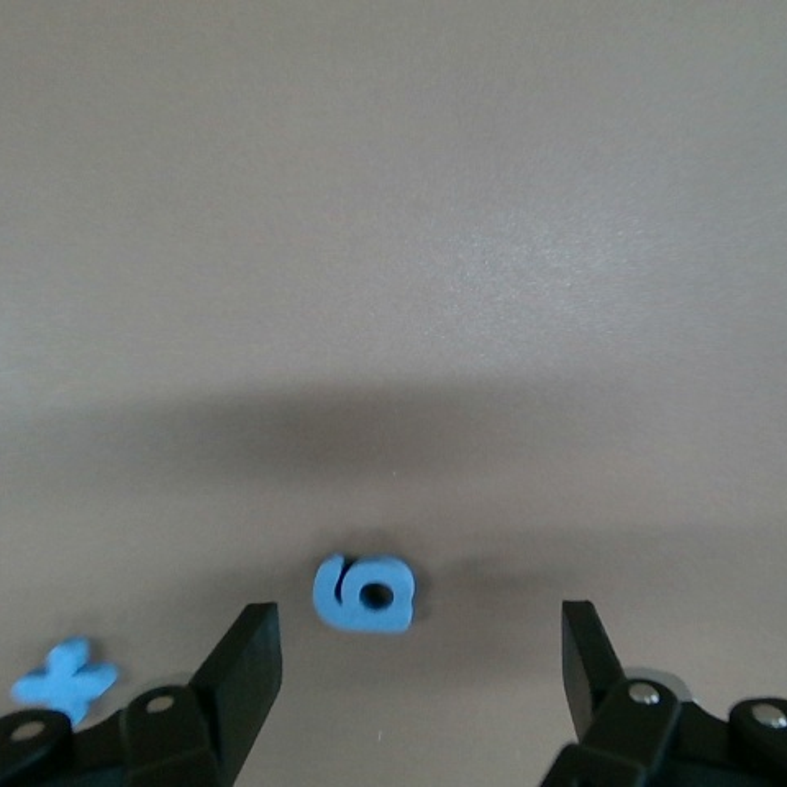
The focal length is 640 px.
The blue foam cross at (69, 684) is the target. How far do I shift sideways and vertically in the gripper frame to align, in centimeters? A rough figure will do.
left by 12 cm; down by 4 cm

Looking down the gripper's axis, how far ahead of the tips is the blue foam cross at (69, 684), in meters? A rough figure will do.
0.04 m

